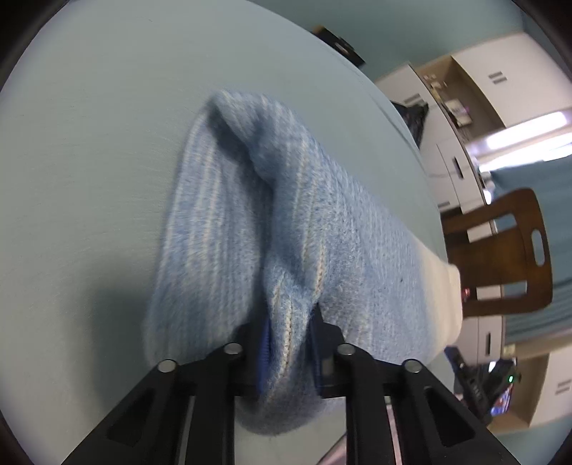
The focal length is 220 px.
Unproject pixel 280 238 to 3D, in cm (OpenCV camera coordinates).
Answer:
(-0.6, -0.5, 12.8)

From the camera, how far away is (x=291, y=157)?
12.8 cm

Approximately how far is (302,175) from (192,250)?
8.2 cm

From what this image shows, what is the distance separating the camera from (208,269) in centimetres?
12.7

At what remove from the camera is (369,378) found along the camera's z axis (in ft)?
0.200

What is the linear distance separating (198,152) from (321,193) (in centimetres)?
10.1

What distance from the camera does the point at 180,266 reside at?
0.395 ft

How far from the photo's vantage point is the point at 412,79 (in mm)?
1063

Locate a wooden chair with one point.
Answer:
(501, 250)

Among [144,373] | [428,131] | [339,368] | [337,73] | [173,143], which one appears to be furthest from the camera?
[428,131]

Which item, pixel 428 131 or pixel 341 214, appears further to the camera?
pixel 428 131

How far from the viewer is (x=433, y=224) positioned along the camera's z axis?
0.578 metres

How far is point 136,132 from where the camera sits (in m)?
0.113

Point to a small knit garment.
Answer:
[358, 243]

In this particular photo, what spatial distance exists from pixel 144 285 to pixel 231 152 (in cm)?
11.7

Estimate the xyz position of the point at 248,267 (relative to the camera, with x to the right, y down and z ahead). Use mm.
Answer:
(-27, 13, 136)

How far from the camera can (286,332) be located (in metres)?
0.099

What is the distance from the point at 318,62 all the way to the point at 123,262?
508 mm

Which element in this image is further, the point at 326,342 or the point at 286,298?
the point at 286,298
